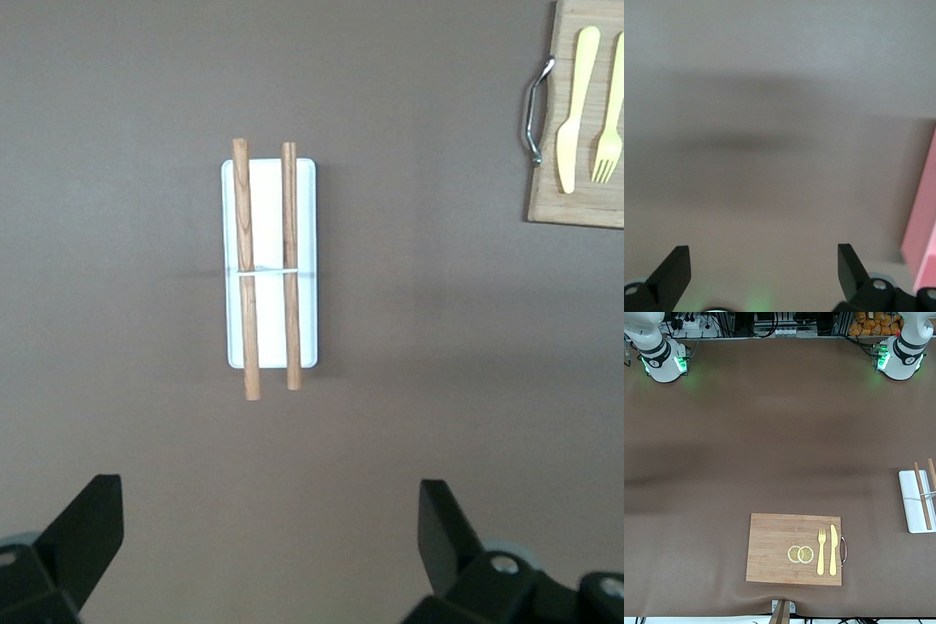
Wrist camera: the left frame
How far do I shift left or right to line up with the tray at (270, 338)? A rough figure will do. Left by 29 millimeters.
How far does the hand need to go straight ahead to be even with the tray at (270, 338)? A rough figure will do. 419 millimeters.
